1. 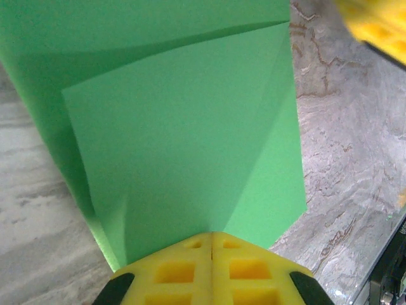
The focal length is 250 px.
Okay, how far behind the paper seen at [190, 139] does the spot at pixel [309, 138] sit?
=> about 47 mm
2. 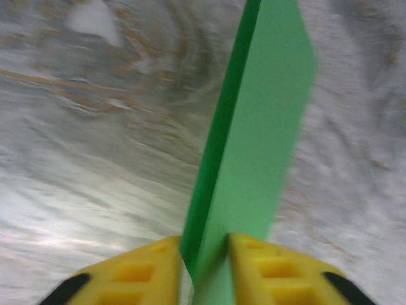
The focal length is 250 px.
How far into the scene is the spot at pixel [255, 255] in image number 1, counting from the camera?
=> about 72 mm
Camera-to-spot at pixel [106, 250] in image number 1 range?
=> about 69 mm
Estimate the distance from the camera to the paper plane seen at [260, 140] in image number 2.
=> about 107 mm
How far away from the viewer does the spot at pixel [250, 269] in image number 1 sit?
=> about 72 mm
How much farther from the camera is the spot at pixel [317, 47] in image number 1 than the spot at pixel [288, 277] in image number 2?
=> 46 mm
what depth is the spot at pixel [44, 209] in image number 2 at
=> about 116 mm
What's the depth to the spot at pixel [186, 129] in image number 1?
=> about 79 mm
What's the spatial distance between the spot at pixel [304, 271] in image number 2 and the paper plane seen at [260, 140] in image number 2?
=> about 56 mm
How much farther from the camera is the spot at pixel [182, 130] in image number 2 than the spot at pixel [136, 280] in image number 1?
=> 73 mm
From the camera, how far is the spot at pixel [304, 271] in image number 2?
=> about 65 mm
